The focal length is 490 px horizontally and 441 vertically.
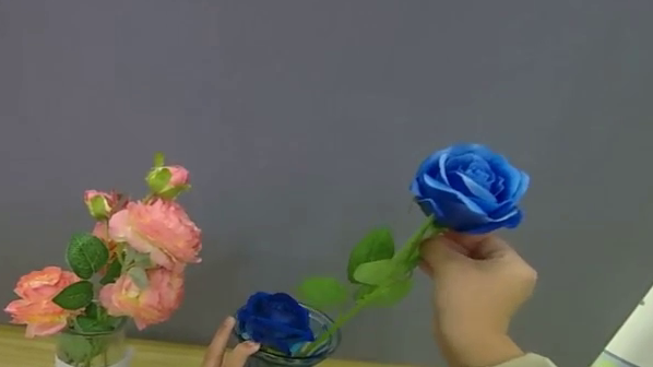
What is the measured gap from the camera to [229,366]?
387 millimetres

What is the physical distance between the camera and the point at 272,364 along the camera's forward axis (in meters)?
0.410

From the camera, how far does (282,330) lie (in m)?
0.406

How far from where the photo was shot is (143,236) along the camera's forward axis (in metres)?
0.347

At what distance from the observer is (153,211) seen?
0.357 meters

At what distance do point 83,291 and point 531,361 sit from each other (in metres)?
0.331

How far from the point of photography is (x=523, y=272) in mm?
362

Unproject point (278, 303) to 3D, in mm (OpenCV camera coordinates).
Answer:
(-39, 113, 412)

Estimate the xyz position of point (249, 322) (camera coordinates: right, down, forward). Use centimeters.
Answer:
(-6.3, 12.9, 40.0)

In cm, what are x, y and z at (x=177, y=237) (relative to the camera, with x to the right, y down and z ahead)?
(-11.0, 4.3, 35.8)

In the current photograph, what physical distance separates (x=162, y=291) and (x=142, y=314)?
30 millimetres

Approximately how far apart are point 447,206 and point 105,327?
290 millimetres

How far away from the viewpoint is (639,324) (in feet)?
2.444

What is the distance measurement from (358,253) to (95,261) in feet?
0.725

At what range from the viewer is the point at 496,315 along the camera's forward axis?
13.51 inches

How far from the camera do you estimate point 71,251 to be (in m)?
0.361
